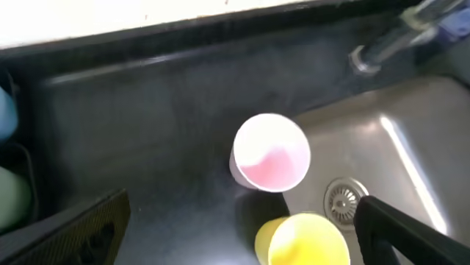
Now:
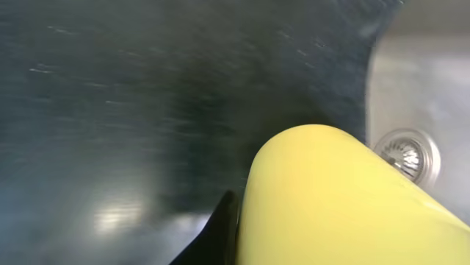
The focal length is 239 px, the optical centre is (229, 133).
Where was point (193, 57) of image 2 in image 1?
[190, 188]
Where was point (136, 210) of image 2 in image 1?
out of view
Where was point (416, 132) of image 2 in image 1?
[306, 189]
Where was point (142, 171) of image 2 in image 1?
[179, 249]
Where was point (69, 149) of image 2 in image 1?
[144, 248]
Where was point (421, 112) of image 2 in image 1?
[304, 179]
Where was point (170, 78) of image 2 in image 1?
[182, 200]
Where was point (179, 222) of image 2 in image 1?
out of view
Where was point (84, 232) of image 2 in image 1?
out of view
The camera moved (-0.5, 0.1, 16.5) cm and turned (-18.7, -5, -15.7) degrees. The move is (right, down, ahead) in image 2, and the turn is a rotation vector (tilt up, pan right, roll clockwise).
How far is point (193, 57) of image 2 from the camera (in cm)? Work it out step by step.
Same point in image 1: (190, 188)
Lens distortion: small
Without the rotation = (190, 188) rotated by (18.7, 5, 15.7) degrees = (209, 100)
Disparity in y = 100 - 57 = 43 px
Pixels from centre = 100 - 133 = -33 px
Depth = (focal length * move down - pixels from centre * move ahead) / disparity = (239 * 0.1 - (-33) * 16.5) / 43 = (23.9 - (-544.5)) / 43 = 568.4 / 43 = 13.2 cm
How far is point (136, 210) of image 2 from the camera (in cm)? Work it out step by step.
Same point in image 1: out of view, so can't triangulate
Depth ~ 12.5 cm
